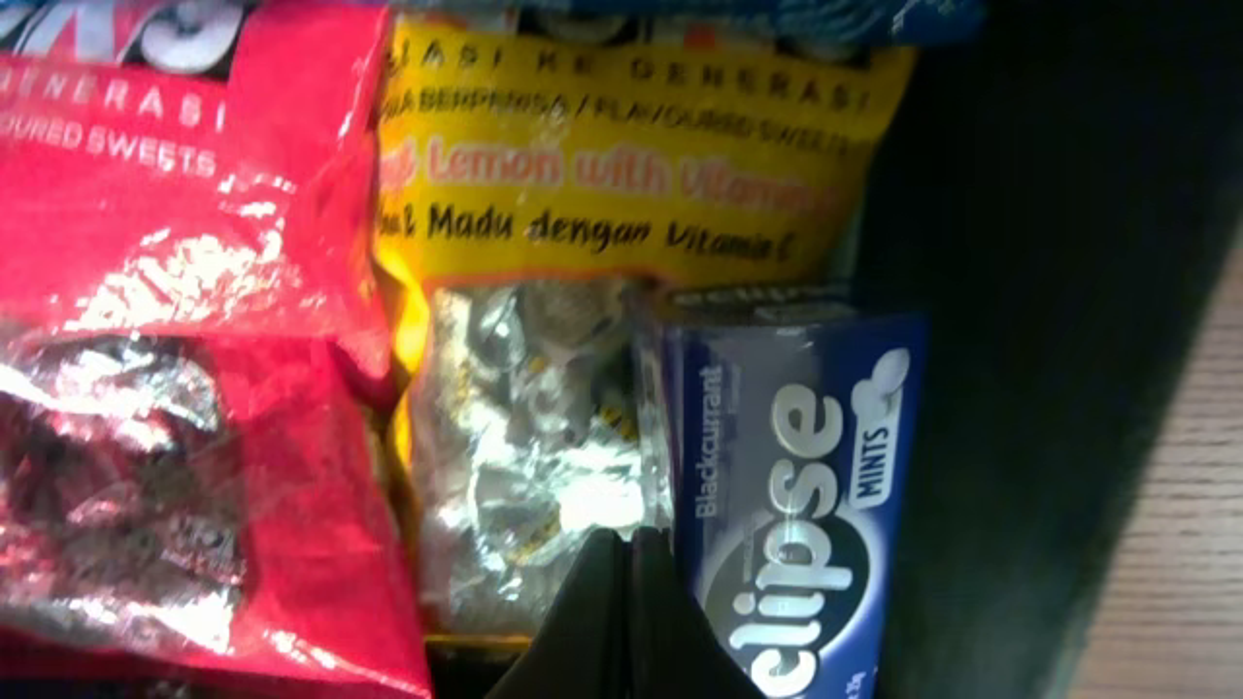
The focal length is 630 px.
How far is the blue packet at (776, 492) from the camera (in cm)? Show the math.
Physical size: about 3.0 cm
Opposite edges: (674, 492), (902, 492)
Size in the image = 902 - 674 = 228 px
Depth = focal length * physical size / size in the image = 630 * 3.0 / 228 = 8.3 cm
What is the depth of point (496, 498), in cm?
11.9
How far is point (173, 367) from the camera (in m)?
0.102
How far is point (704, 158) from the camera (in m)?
0.088
